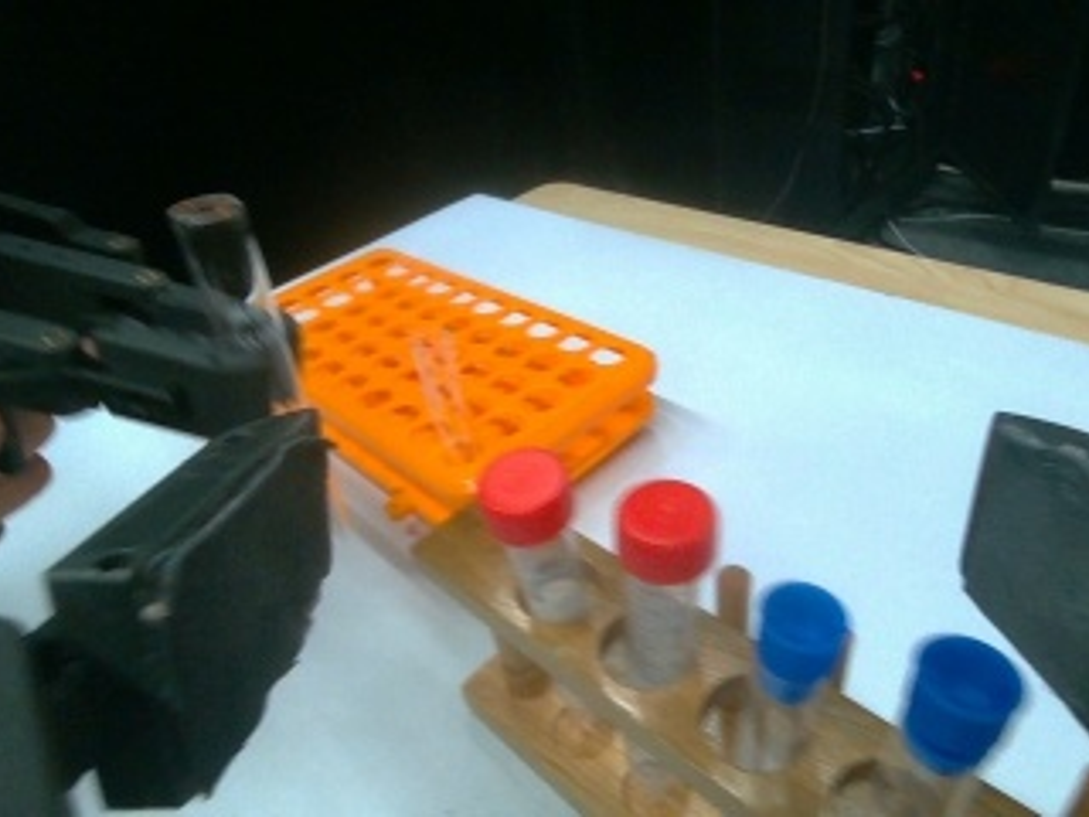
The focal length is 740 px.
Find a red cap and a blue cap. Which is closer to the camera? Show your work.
Red cap: at (665, 515), depth ≈ 14.6 cm
Blue cap: at (964, 696), depth ≈ 11.5 cm
Comparison: 11.5 < 14.6
Closer to the camera: blue cap
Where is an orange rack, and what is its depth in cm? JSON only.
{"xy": [454, 376], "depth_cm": 28.2}
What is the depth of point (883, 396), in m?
0.376
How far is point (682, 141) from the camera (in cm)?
164.6
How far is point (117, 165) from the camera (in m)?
0.976
